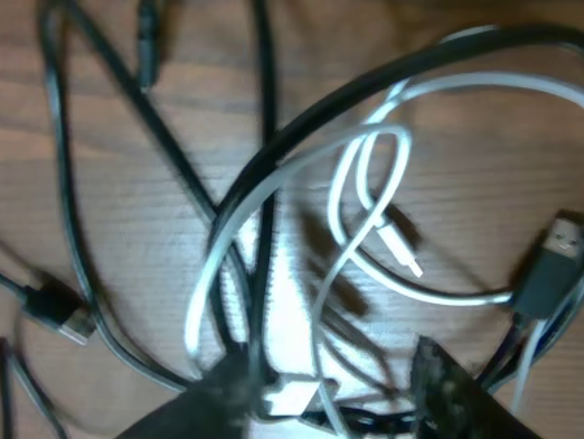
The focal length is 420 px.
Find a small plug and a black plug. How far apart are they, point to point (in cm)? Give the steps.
Small plug: at (397, 244), depth ≈ 16.5 cm
Black plug: at (53, 304), depth ≈ 18.5 cm
Offset in the image plane ≈ 15.1 cm
Depth offset = 18.5 − 16.5 = 2.0 cm
Total distance = √(offset in the image plane² + depth offset²) = √(15.1² + 2.0²) = 15.2 cm
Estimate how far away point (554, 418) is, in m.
0.207
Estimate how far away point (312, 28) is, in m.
0.138
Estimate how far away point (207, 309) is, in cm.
18.8
